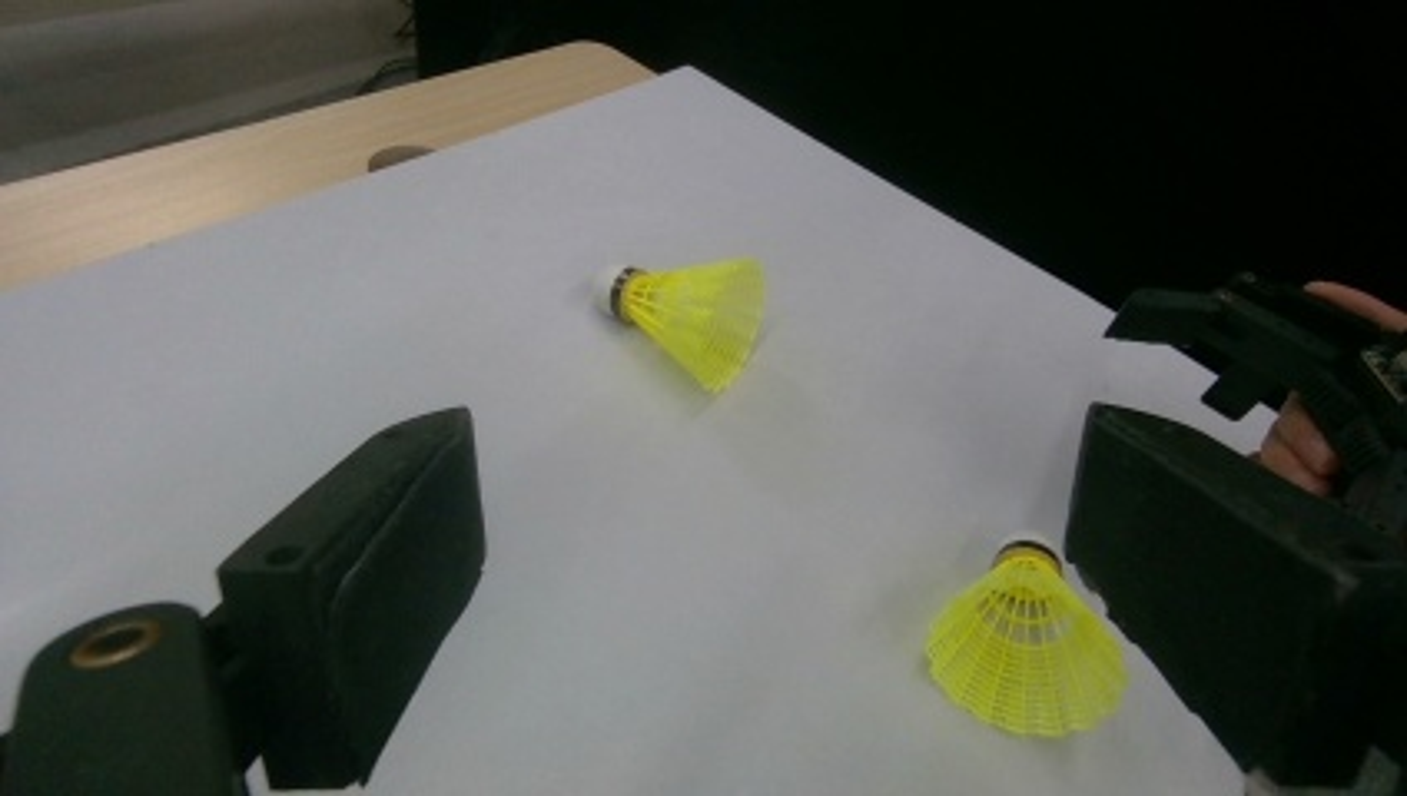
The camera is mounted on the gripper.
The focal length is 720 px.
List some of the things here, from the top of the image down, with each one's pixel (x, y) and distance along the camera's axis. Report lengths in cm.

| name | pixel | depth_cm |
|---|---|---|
| yellow shuttlecock | [708, 316] | 31.2 |
| yellow shuttlecock | [1020, 651] | 28.5 |

